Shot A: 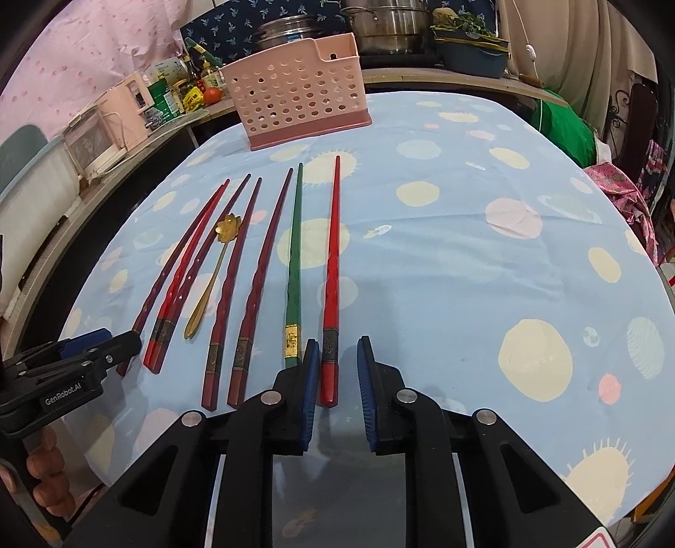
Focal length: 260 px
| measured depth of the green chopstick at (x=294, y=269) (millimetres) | 166 |
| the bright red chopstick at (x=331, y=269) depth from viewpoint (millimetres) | 160 |
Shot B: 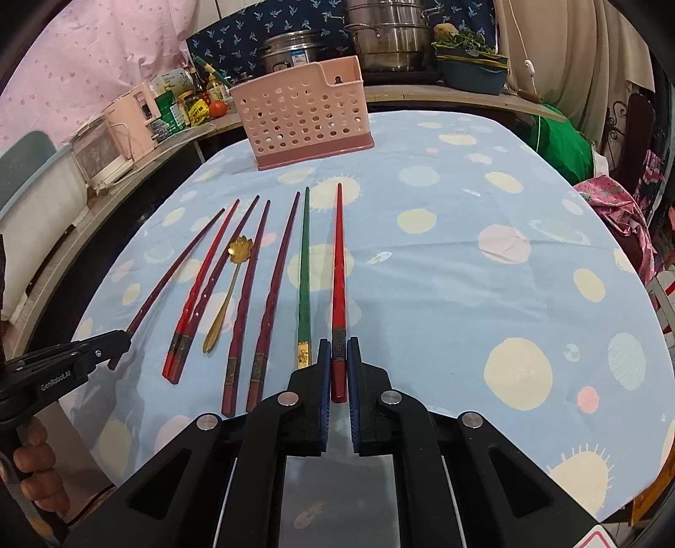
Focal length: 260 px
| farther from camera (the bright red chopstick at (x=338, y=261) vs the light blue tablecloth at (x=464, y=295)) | bright red chopstick |
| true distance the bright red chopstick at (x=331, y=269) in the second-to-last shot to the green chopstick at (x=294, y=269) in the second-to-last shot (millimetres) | 25 |
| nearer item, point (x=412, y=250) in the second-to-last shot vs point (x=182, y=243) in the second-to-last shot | point (x=412, y=250) in the second-to-last shot |
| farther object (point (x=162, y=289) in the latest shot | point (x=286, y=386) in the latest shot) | point (x=162, y=289) in the latest shot |
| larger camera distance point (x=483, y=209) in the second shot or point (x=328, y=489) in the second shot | point (x=483, y=209) in the second shot |
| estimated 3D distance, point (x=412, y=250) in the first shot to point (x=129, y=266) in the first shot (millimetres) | 292 |
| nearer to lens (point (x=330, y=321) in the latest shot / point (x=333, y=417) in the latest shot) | point (x=333, y=417) in the latest shot |
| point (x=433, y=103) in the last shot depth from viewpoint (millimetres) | 513 |
